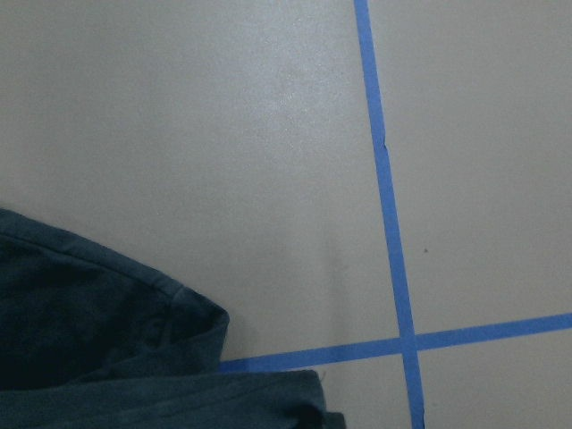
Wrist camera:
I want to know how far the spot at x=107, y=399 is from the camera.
Its depth is about 206 millimetres.
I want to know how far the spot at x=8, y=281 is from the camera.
Its depth is about 238 millimetres.
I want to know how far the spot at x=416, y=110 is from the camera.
Its depth is about 288 millimetres.
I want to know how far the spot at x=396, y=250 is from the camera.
Its depth is about 271 millimetres.
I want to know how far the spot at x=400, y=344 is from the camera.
Its depth is about 261 millimetres.
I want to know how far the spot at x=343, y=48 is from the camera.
Its depth is about 289 millimetres.
